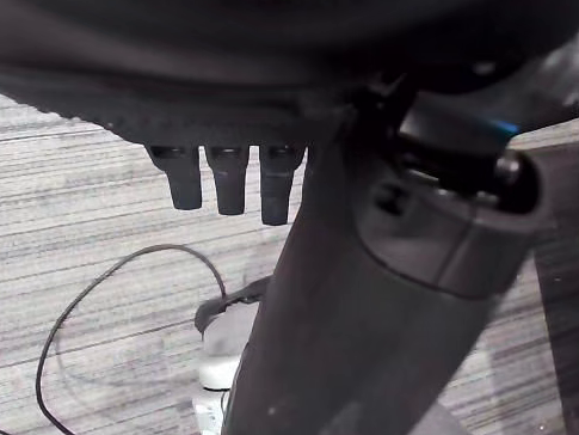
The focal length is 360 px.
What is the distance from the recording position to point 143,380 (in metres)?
0.565

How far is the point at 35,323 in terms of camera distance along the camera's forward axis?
1.702 feet

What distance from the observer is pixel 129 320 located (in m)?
0.562

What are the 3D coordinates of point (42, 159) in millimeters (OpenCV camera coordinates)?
(-386, -90, 540)

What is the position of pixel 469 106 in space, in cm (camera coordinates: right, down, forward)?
(2.4, -1.4, 4.9)

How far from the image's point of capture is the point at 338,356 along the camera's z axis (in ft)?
0.231

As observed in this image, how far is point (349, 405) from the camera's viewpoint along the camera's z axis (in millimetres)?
78

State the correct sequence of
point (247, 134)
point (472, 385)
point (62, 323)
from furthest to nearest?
point (472, 385), point (62, 323), point (247, 134)

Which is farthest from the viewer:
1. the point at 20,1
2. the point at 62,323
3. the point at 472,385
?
the point at 472,385

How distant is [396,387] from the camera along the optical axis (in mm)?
72

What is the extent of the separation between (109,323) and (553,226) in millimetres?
927

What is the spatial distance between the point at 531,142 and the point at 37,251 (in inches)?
38.80

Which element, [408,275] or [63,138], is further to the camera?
[63,138]

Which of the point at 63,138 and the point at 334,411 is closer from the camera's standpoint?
the point at 334,411

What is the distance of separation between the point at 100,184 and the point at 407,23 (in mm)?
610

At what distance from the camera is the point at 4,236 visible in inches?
20.37

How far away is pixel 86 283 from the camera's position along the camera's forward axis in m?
0.547

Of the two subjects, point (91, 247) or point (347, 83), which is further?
point (91, 247)

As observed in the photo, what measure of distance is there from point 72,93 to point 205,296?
58.2cm

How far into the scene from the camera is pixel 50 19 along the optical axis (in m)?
0.040

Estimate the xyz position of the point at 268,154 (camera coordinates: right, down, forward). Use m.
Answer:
(-0.008, -0.022, 0.129)

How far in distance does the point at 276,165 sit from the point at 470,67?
92mm
